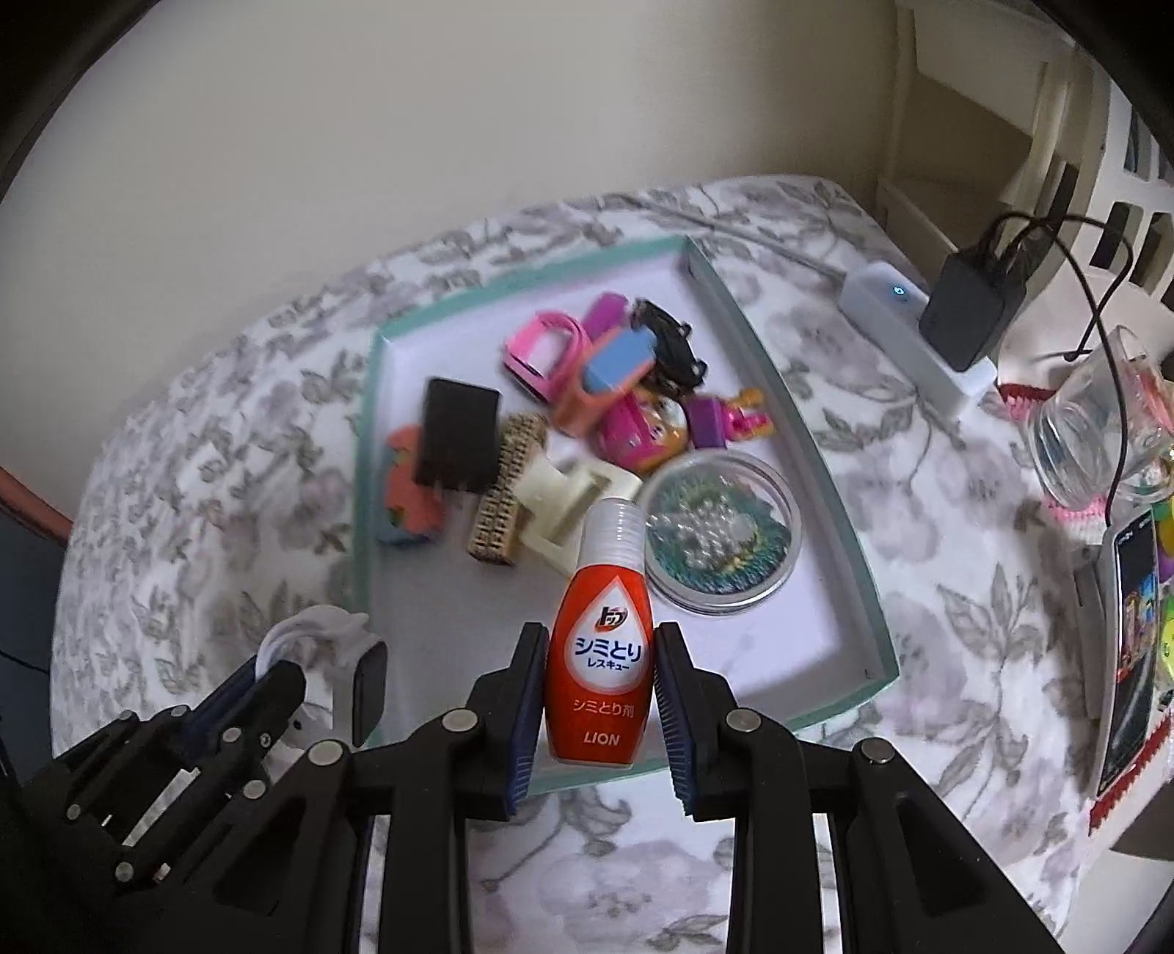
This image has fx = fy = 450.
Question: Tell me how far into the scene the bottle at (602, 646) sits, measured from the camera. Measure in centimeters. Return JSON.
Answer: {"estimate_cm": 10.5}

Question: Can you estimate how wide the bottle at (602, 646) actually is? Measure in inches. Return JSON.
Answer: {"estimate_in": 1.0}

